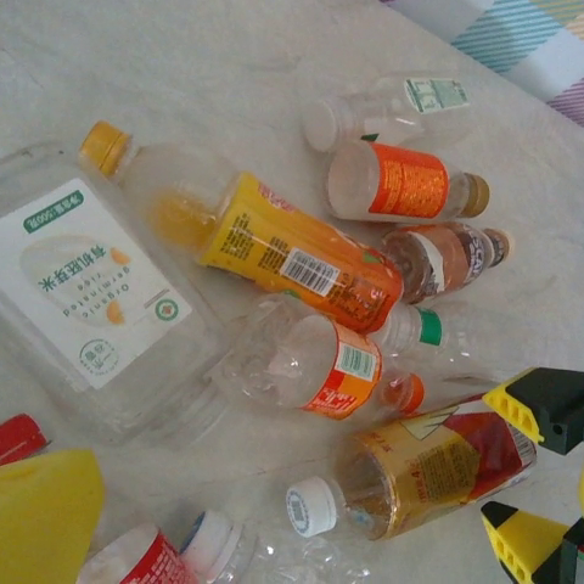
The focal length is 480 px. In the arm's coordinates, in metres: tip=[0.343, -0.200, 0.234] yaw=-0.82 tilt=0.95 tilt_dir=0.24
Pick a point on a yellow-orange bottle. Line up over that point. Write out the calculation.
Yellow-orange bottle: at (212, 209)
Going straight down, the gripper lands at: (119, 467)
Error right in the image: about 0.019 m
Error up in the image: about 0.135 m
Image right, in the arm's axes = (cos(yaw), sin(yaw)) = (cos(-0.82), sin(-0.82)) = (0.682, -0.731)
Image up, in the arm's axes = (-sin(yaw), cos(yaw)) = (0.731, 0.682)
Move = error right * image right + error up * image up = 0.019 * (0.682, -0.731) + 0.135 * (0.731, 0.682) = (0.112, 0.078) m
Target = tip + move = (0.343, -0.200) + (0.112, 0.078) = (0.455, -0.122) m
Distance to move = sqrt(0.112^2 + 0.078^2) = 0.136 m
Lined up already (within 0.02 m)? 0.136 >= 0.02, so no
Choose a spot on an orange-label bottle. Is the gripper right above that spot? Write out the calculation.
Orange-label bottle: at (276, 246)
Going straight down, the gripper lands at: (119, 467)
Error right in the image: about 0.058 m
Error up in the image: about 0.121 m
Image right, in the arm's axes = (cos(yaw), sin(yaw)) = (cos(-0.82), sin(-0.82)) = (0.682, -0.731)
Image up, in the arm's axes = (-sin(yaw), cos(yaw)) = (0.731, 0.682)
Move = error right * image right + error up * image up = 0.058 * (0.682, -0.731) + 0.121 * (0.731, 0.682) = (0.128, 0.040) m
Target = tip + move = (0.343, -0.200) + (0.128, 0.040) = (0.471, -0.160) m
Distance to move = sqrt(0.128^2 + 0.040^2) = 0.134 m
Lined up (within 0.02 m)? 0.134 >= 0.02, so no
